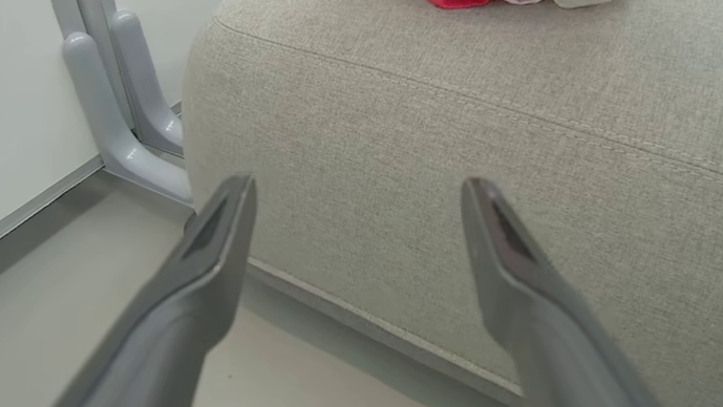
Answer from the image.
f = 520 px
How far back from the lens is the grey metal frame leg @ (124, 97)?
It's about 638 mm away.

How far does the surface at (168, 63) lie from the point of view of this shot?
It's roughly 695 mm from the lens.

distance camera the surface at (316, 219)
The surface at (316, 219) sits about 395 mm away.

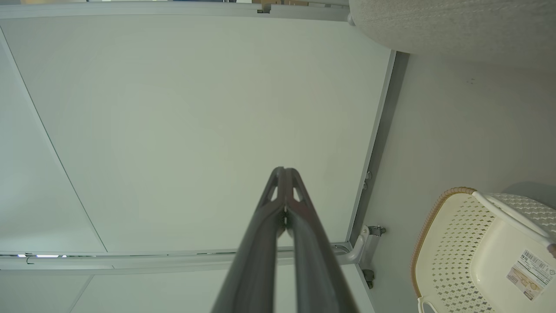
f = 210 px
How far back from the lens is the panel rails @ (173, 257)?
It's about 979 mm away.

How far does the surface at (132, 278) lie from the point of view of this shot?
It's roughly 849 mm from the lens.

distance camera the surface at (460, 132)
The surface at (460, 132) sits about 519 mm away.

